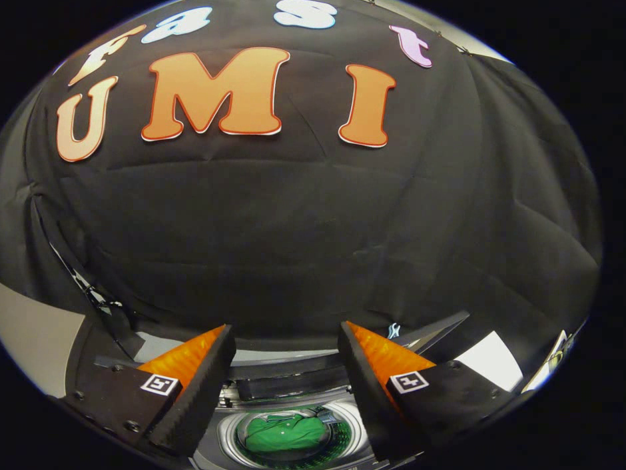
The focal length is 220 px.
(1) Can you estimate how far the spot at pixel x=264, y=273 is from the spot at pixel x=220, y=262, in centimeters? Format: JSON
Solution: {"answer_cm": 15.8}
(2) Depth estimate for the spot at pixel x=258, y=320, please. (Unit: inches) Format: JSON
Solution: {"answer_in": 33.8}
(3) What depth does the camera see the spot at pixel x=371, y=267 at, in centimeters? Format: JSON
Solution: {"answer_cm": 84.0}
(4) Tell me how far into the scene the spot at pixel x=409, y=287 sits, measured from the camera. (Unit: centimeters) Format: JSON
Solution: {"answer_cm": 90.8}
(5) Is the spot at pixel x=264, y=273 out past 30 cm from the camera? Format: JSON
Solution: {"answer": true}
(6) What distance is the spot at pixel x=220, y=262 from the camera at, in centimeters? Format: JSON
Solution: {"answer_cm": 67.2}
